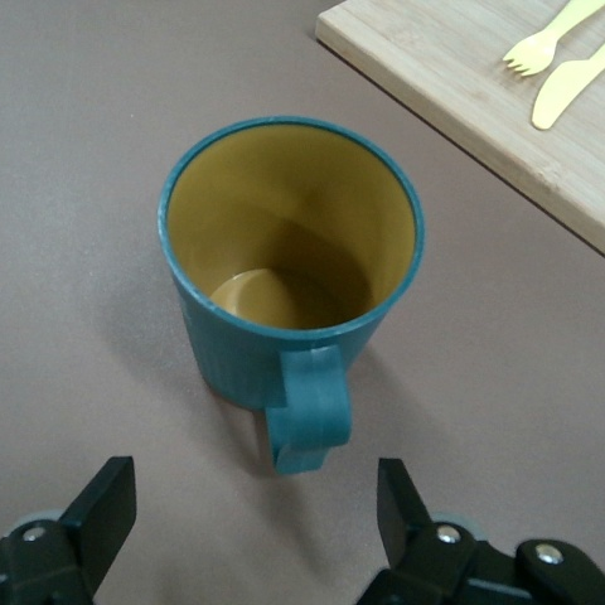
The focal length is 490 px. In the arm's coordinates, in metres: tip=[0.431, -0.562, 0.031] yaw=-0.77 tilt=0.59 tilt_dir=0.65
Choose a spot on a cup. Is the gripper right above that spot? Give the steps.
Cup: at (291, 232)
Where the gripper would land: (252, 506)
Offset right in the picture: about 0.014 m
Offset up in the picture: about 0.109 m
Picture right, in the arm's axes = (cos(yaw), sin(yaw)) = (cos(-0.77), sin(-0.77)) = (0.718, -0.696)
Picture up, in the arm's axes = (-sin(yaw), cos(yaw)) = (0.696, 0.718)
Move = offset right * picture right + offset up * picture up = 0.014 * (0.718, -0.696) + 0.109 * (0.696, 0.718) = (0.086, 0.069) m
Target = tip + move = (0.431, -0.562) + (0.086, 0.069) = (0.517, -0.493) m
Distance to move = sqrt(0.086^2 + 0.069^2) = 0.110 m
Lined up (within 0.02 m)? 0.110 >= 0.02, so no
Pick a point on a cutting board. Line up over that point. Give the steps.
Cutting board: at (431, 53)
Where the gripper would land: (252, 506)
Offset right in the picture: about 0.112 m
Offset up in the picture: about 0.275 m
Picture right, in the arm's axes = (cos(yaw), sin(yaw)) = (cos(-0.77), sin(-0.77)) = (0.718, -0.696)
Picture up, in the arm's axes = (-sin(yaw), cos(yaw)) = (0.696, 0.718)
Move = offset right * picture right + offset up * picture up = 0.112 * (0.718, -0.696) + 0.275 * (0.696, 0.718) = (0.272, 0.119) m
Target = tip + move = (0.431, -0.562) + (0.272, 0.119) = (0.703, -0.443) m
Distance to move = sqrt(0.272^2 + 0.119^2) = 0.297 m
Lined up before moving (within 0.02 m)? 0.297 >= 0.02, so no
